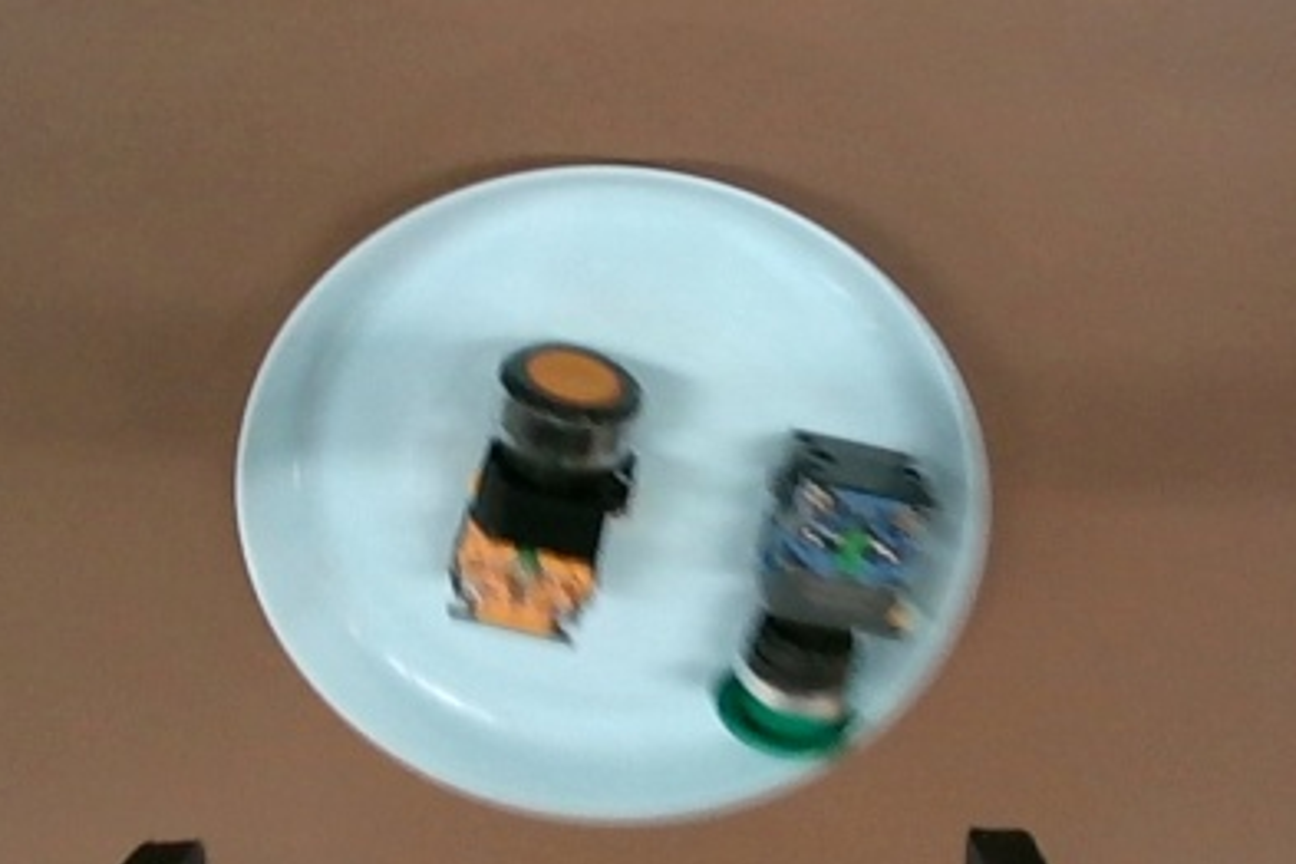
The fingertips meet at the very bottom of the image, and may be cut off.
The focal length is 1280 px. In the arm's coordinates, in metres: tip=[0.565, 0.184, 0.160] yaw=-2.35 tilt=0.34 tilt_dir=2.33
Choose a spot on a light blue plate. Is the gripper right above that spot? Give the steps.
Light blue plate: at (756, 328)
Where the gripper would land: (639, 347)
Error right in the picture ≈ 0.029 m
Error up in the picture ≈ 0.005 m
Picture right, in the arm's axes = (cos(yaw), sin(yaw)) = (cos(-2.35), sin(-2.35)) = (-0.703, -0.711)
Picture up, in the arm's axes = (-sin(yaw), cos(yaw)) = (0.711, -0.703)
Move = error right × picture right + error up × picture up = 0.029 × (-0.703, -0.711) + 0.005 × (0.711, -0.703) = (-0.017, -0.024) m
Target = tip + move = (0.565, 0.184) + (-0.017, -0.024) = (0.548, 0.160) m
Distance to move = √((-0.017)² + (-0.024)²) = 0.029 m
Lined up (within 0.02 m)? 0.029 ≥ 0.02, so no
